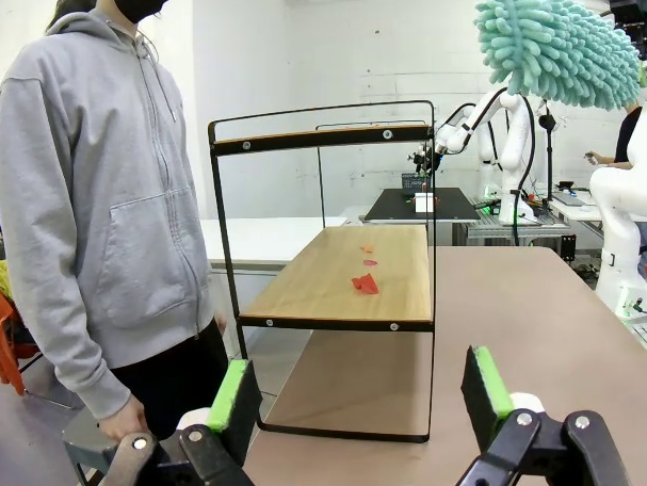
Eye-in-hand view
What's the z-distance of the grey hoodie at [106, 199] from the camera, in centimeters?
Approx. 49.9 cm
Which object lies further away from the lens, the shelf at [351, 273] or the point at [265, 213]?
The point at [265, 213]
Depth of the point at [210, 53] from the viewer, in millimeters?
Approx. 1949 mm
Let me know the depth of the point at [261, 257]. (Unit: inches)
Approx. 46.1 in
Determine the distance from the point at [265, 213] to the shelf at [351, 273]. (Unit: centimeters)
Approx. 237.3 cm
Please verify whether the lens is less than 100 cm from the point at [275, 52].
No
